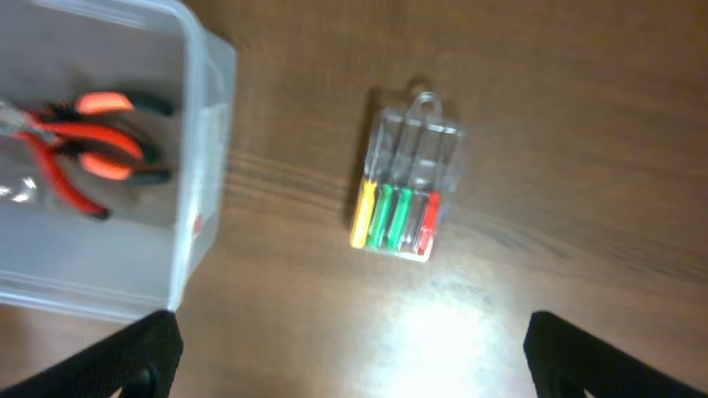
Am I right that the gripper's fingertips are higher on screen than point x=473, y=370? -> Yes.
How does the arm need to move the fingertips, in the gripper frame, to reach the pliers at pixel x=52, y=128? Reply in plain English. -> Head 220mm left, 9mm up and 185mm forward.
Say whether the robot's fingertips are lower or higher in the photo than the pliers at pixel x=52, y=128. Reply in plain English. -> The robot's fingertips are lower in the photo.
